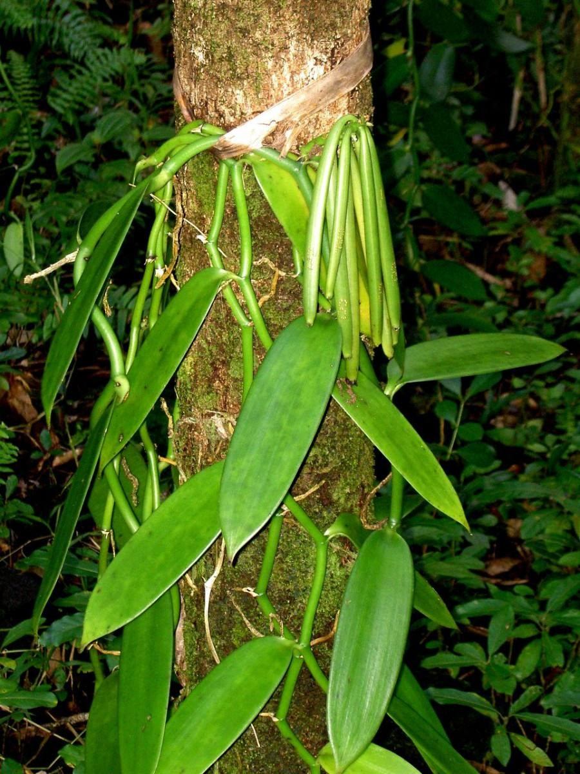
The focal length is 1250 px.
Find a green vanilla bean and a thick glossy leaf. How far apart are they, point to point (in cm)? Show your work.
Green vanilla bean: pixel (371, 237), depth ≈ 86.4 cm
Thick glossy leaf: pixel (278, 426), depth ≈ 83.2 cm
Difference in the image plane ≈ 14.5 cm
Depth difference = 86.4 - 83.2 = 3.2 cm
Distance = sqrt(difference in the image plane^2 + depth difference^2) = sqrt(14.5^2 + 3.2^2) = 14.8 cm
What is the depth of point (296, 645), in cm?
95.1
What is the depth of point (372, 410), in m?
0.90
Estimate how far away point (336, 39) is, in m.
0.88
